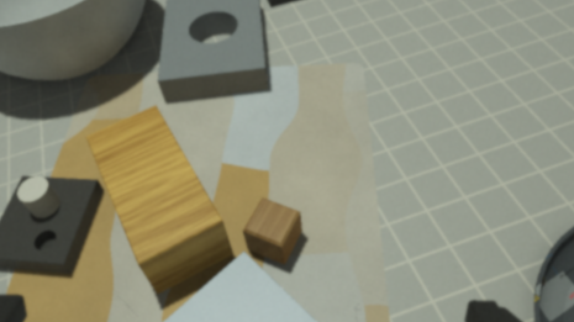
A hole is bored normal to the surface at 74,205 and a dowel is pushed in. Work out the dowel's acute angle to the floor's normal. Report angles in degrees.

0

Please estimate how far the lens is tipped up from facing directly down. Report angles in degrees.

37

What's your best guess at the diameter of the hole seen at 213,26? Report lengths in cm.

4

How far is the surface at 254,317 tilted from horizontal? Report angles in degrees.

0

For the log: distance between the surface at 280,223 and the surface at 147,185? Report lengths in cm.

8

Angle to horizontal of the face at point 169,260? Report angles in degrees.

90

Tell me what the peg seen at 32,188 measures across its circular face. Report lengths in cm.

2

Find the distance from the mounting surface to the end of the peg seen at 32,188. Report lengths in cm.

2

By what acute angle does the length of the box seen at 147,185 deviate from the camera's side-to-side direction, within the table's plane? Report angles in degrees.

60

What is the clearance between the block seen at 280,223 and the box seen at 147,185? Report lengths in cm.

1

